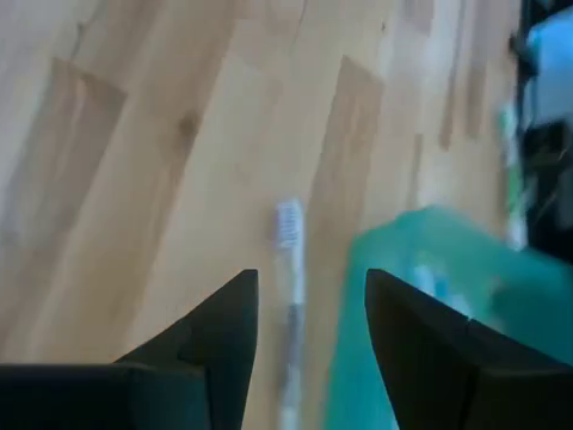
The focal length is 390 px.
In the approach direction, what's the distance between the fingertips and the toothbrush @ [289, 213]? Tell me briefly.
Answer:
Roughly 14.4 centimetres ahead of the tips.
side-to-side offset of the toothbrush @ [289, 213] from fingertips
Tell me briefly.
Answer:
0.6 centimetres to the left, roughly.
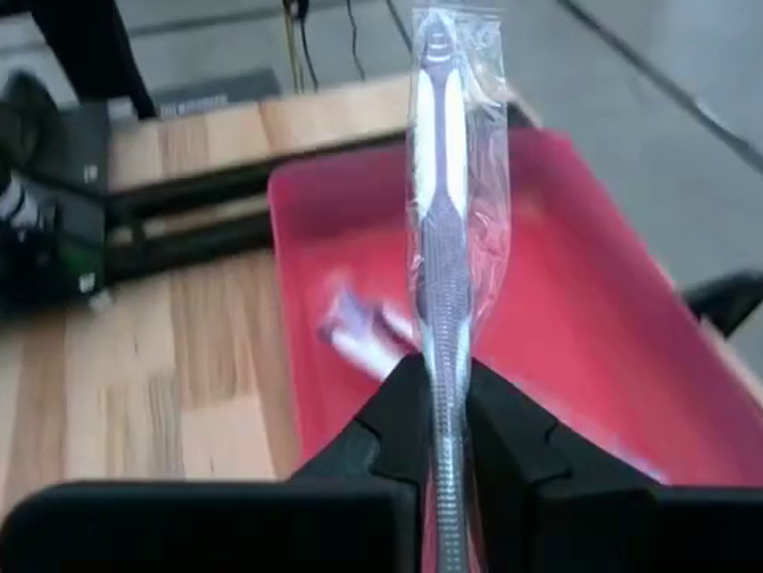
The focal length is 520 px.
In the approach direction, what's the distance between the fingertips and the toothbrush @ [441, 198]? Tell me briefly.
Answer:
Roughly 2.1 centimetres ahead of the tips.
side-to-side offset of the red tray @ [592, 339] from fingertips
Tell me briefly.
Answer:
10.7 centimetres to the right, roughly.
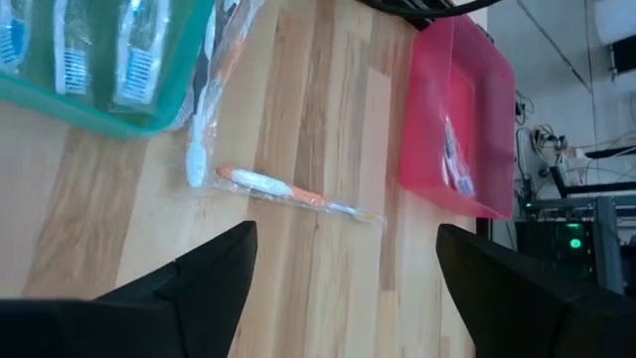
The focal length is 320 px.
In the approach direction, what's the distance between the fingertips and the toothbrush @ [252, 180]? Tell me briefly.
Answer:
Roughly 17.0 centimetres ahead of the tips.
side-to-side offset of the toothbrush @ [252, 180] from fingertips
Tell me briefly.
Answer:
6.7 centimetres to the left, roughly.
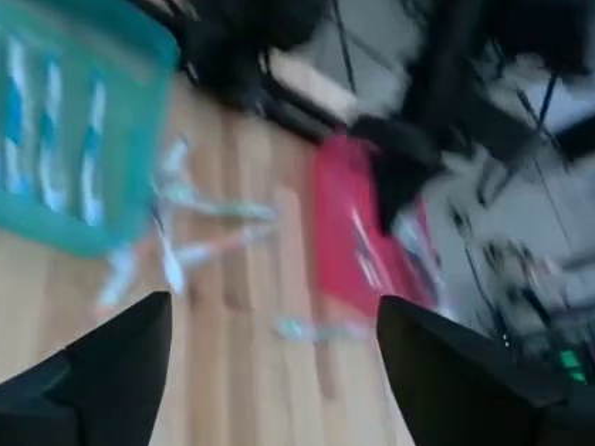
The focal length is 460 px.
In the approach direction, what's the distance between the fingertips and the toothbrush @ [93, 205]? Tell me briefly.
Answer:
Roughly 29.3 centimetres ahead of the tips.
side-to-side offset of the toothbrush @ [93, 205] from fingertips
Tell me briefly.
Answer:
13.3 centimetres to the left, roughly.
